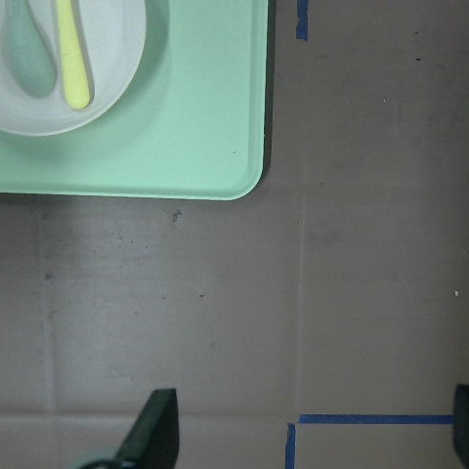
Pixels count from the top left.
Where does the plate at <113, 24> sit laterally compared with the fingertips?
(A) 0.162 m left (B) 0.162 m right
A
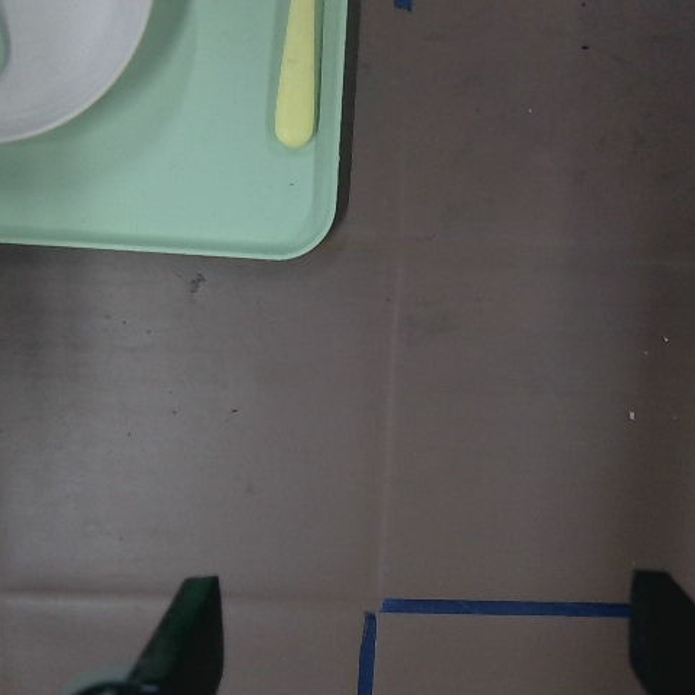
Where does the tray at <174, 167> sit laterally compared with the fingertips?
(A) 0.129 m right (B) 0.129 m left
B
